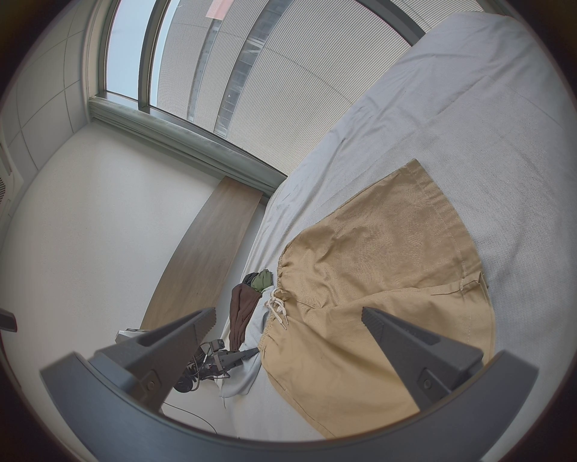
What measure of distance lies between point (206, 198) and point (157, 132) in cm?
75.8

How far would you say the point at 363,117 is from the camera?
476 mm

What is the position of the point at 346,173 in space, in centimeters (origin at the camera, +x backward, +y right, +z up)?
(-41.9, 16.9, 16.8)

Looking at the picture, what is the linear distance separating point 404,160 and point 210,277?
1.097 meters

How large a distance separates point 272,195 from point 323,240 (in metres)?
1.105

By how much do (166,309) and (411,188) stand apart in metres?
1.190

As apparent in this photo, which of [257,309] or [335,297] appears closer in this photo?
[335,297]

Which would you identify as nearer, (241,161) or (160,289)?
(160,289)

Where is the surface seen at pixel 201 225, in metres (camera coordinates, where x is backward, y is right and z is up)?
(-1.055, -0.636, 0.046)

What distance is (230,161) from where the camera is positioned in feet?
3.780

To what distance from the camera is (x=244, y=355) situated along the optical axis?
14.06 inches

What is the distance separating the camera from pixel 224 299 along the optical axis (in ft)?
3.022

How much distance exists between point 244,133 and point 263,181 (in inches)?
16.83

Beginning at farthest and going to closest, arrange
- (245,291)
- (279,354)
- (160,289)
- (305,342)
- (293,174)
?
1. (293,174)
2. (160,289)
3. (245,291)
4. (279,354)
5. (305,342)

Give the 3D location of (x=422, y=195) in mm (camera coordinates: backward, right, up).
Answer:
(-186, 202, 56)

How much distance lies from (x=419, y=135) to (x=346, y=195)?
8.50 inches

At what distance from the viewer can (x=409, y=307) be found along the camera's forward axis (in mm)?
123

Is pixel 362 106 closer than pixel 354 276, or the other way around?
pixel 354 276

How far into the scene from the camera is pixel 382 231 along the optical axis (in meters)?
0.232

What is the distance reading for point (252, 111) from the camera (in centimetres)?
94.8

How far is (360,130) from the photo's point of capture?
0.460 metres

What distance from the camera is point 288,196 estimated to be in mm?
922

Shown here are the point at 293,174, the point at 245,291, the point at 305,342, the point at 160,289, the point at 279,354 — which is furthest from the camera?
the point at 293,174
